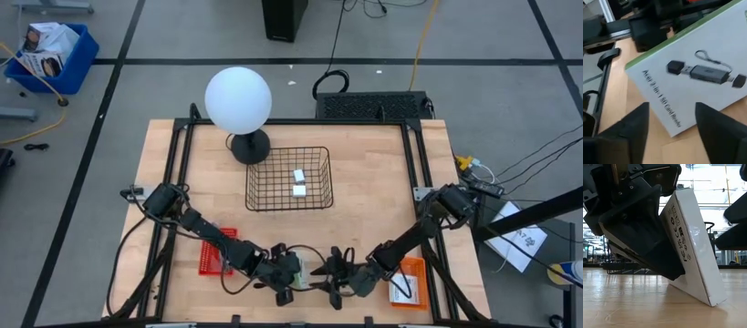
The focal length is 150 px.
### Before approaching the flat white printed Acer packet located at (711,68), how far must I move horizontally and vertically to be lined up?
right by 3 cm; up by 2 cm

### In the direction the gripper is pointing, how far off is the flat white printed Acer packet located at (711,68)?
about 2 cm

